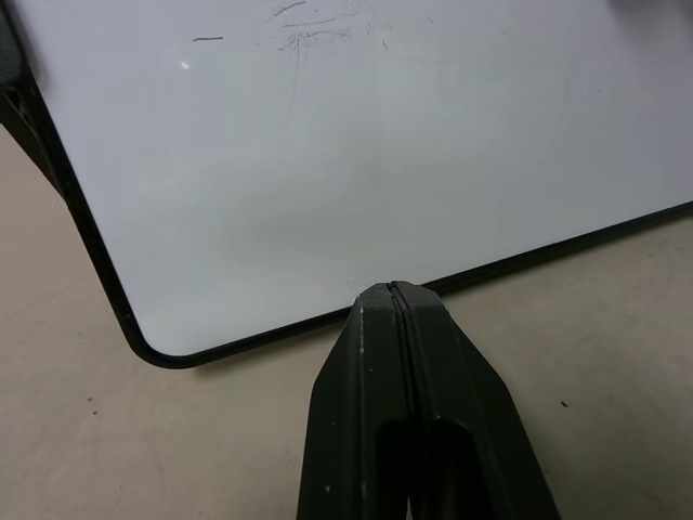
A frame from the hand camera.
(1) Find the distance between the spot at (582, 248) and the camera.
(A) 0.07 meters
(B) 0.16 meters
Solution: B
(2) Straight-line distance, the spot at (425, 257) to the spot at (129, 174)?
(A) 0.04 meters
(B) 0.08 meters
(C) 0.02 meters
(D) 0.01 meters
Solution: B
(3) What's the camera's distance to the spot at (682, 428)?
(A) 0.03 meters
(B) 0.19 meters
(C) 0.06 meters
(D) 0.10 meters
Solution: D
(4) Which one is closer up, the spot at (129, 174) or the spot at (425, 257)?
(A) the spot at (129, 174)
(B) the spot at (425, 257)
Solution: A
